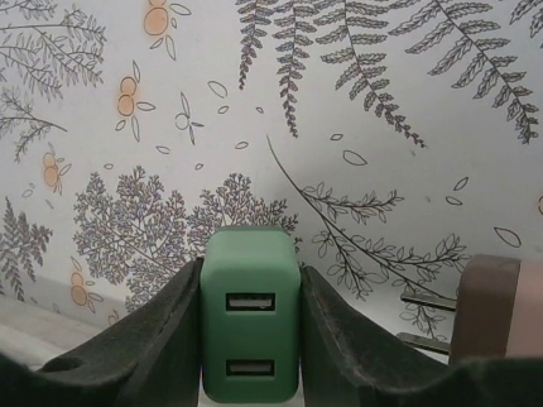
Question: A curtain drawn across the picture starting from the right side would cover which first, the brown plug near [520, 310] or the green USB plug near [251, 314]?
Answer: the brown plug

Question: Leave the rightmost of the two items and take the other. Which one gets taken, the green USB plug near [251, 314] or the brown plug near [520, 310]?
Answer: the green USB plug

